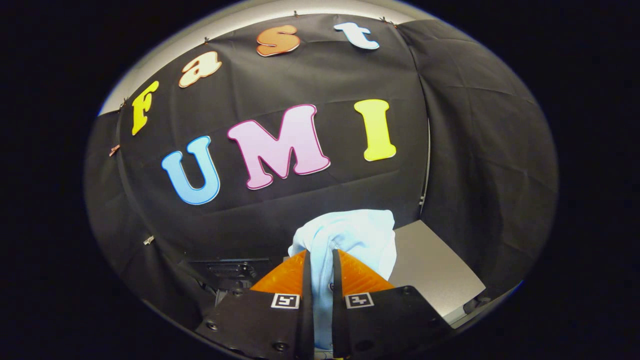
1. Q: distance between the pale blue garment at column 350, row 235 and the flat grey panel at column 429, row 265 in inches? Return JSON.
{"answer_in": 10.6}
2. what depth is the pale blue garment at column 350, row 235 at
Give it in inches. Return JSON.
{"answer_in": 5.9}
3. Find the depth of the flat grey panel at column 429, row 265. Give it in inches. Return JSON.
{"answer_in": 10.2}
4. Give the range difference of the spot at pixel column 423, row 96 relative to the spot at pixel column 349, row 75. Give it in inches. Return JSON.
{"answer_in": 3.3}
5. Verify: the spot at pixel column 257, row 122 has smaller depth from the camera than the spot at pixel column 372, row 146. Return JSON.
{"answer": true}
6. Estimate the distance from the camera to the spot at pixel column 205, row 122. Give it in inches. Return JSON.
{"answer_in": 19.7}
